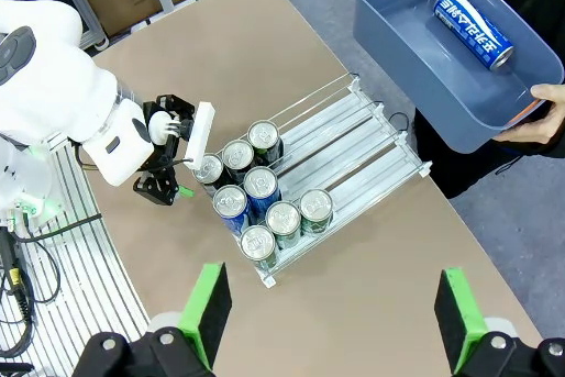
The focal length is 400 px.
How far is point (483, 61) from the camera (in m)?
0.545
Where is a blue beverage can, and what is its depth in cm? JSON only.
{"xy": [230, 199], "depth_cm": 57.7}
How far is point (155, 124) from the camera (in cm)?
42.0
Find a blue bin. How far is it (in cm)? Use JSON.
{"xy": [396, 44], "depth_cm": 49.1}
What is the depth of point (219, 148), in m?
0.758
